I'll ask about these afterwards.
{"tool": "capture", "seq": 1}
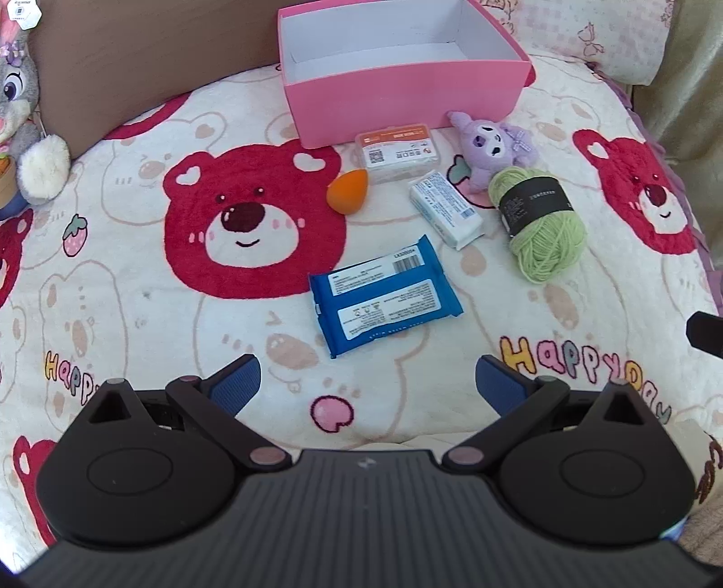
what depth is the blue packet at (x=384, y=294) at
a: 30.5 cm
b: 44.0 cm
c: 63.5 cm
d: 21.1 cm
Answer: a
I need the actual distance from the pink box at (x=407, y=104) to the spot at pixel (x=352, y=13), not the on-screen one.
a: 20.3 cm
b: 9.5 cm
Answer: a
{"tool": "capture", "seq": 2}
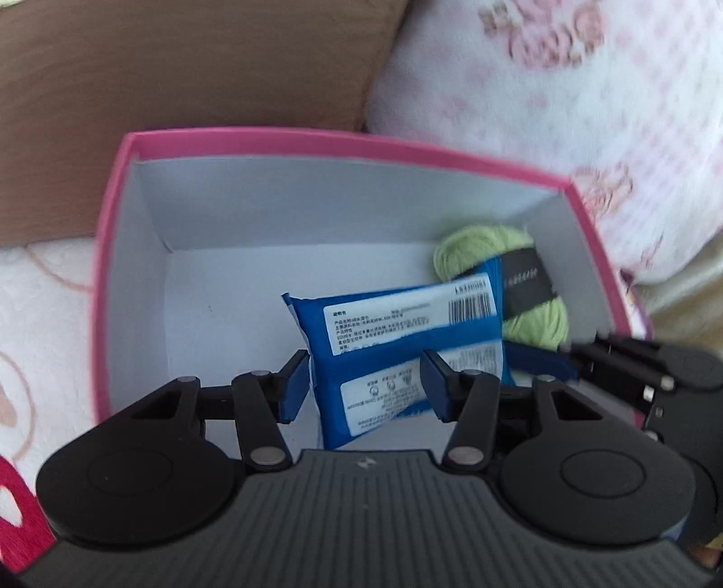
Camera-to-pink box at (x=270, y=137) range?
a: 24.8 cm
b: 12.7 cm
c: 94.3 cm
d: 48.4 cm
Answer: b
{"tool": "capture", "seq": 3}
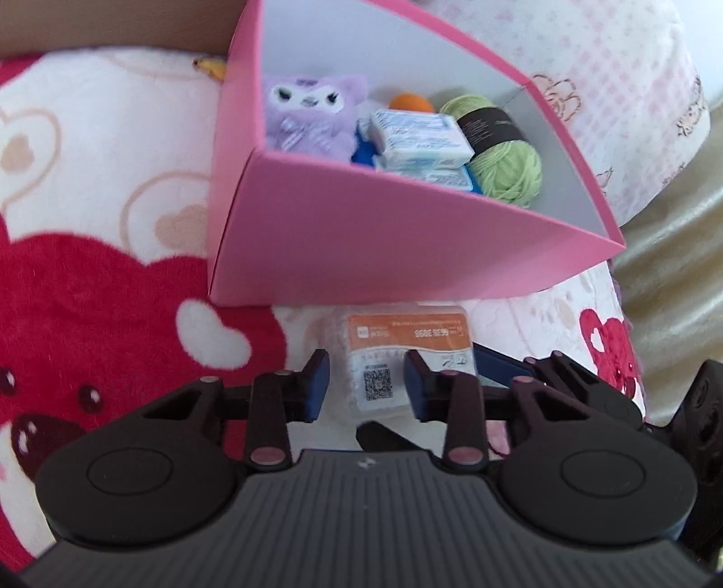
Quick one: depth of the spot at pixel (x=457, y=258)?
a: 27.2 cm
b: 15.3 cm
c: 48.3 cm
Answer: b
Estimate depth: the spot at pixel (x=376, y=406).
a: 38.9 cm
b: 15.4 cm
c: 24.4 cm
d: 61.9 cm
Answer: b
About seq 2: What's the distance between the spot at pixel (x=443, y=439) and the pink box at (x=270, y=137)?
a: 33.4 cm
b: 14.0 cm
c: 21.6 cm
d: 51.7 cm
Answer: c
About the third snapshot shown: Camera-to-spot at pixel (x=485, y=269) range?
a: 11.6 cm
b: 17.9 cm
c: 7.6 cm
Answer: b
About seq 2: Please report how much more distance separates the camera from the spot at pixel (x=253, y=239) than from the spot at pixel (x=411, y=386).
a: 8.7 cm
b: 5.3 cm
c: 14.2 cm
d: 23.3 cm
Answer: b
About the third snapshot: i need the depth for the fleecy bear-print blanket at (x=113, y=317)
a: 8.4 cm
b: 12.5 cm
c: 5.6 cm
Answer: b
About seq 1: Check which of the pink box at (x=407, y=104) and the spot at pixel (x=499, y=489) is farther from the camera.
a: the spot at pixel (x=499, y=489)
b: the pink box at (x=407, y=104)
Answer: b
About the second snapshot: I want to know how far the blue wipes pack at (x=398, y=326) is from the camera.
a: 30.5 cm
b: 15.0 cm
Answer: b
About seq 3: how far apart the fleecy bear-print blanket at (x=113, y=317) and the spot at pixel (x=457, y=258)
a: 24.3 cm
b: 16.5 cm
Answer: b
